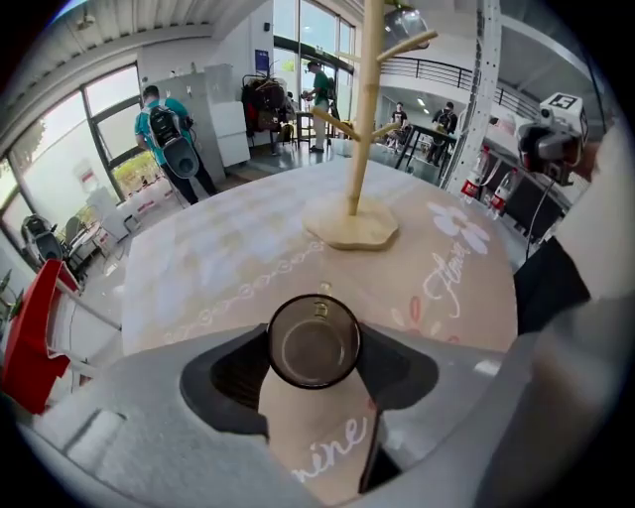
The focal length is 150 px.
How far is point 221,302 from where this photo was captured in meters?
0.141

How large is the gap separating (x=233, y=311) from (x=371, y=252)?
0.591 ft

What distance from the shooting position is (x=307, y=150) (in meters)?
2.820

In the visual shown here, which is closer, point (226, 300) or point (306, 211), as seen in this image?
point (226, 300)

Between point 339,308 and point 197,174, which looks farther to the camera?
point 197,174

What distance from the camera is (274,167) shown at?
6.892 feet

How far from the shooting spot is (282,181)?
0.353 m

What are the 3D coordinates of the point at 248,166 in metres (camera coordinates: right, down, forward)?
(-1.125, -1.458, 2.201)

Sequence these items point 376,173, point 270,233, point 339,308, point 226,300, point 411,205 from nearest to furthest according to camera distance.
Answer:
point 339,308, point 226,300, point 270,233, point 411,205, point 376,173

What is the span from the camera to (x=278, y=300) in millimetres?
147

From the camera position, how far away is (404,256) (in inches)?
7.55

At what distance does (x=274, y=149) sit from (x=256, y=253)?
10.418 feet

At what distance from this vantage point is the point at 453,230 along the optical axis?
241mm

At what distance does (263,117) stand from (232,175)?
3.875ft

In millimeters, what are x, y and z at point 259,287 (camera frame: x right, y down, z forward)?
(-61, 38, 156)

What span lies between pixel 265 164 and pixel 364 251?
2.663 meters

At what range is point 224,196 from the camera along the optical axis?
0.978ft

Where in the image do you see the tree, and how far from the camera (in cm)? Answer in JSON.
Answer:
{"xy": [362, 130], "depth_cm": 14.7}
